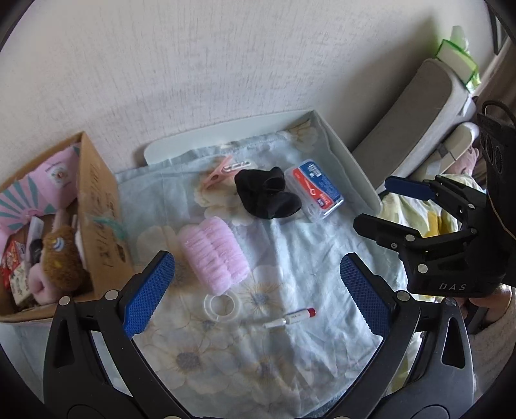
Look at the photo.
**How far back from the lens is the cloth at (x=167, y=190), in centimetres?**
about 22.9 centimetres

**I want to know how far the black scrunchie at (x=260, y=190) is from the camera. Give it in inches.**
about 8.4 inches

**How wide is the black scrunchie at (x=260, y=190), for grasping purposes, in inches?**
about 2.1 inches

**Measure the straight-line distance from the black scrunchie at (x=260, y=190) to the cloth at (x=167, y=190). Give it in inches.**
about 4.6 inches

